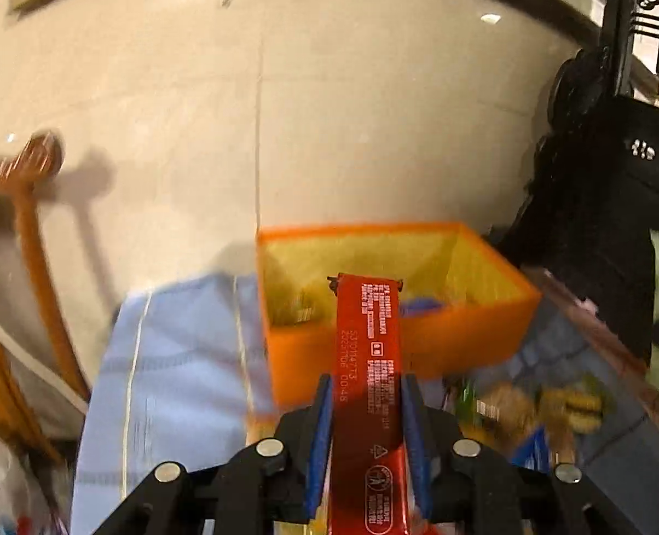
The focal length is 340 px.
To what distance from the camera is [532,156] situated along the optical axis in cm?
55.4

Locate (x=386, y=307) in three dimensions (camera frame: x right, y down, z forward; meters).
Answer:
(0.023, 0.016, 0.135)

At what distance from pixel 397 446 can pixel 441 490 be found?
37 millimetres

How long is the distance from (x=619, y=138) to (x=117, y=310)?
95.9 cm

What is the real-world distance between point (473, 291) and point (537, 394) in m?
0.197

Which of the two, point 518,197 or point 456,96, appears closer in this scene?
point 456,96

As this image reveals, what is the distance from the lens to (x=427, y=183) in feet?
1.798

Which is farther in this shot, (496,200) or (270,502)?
(496,200)

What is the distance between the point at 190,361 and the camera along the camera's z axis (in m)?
0.395

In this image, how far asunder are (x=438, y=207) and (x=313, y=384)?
39.5 centimetres

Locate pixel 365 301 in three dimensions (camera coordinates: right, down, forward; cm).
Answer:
(1.5, 1.4, 13.8)

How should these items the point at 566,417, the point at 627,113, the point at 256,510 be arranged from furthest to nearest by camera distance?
the point at 627,113 > the point at 566,417 > the point at 256,510

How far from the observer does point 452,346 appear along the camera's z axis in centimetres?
35.8

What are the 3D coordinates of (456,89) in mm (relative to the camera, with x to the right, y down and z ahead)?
(194, -296, 466)

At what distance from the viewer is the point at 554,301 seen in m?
0.536

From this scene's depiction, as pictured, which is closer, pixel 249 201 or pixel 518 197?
pixel 249 201

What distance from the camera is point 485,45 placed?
427 millimetres

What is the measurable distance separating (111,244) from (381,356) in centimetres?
53.0

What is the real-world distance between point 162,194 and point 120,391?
0.286 meters

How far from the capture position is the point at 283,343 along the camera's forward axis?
0.968ft

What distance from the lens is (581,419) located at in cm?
29.0

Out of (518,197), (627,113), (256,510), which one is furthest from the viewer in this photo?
(518,197)

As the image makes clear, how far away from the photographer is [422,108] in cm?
47.6
